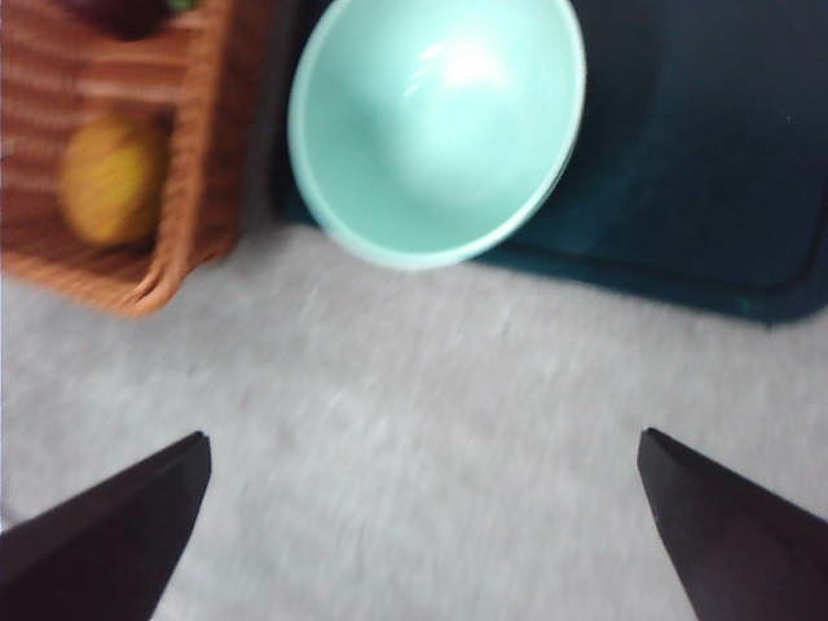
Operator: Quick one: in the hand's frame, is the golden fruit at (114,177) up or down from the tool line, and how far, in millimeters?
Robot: 25 mm up
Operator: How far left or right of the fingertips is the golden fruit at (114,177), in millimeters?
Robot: 162 mm to the left
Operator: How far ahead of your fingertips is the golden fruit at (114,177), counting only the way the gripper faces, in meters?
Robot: 0.207 m
